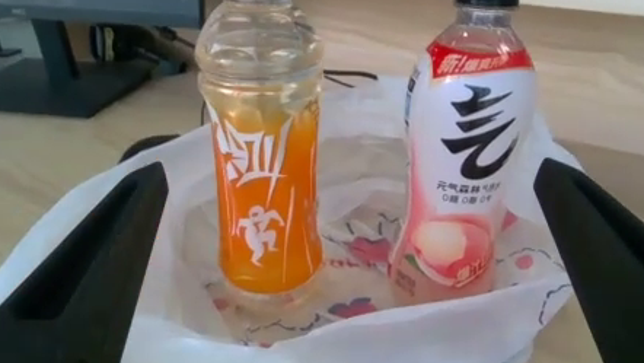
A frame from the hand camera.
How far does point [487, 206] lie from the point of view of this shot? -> About 10.3 inches.
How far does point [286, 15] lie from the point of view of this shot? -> About 9.2 inches.
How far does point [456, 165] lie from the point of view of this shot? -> About 9.7 inches.
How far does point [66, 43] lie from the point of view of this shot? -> About 25.9 inches.
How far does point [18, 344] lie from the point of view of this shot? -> About 2.7 inches.
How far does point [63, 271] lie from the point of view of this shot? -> About 3.3 inches.
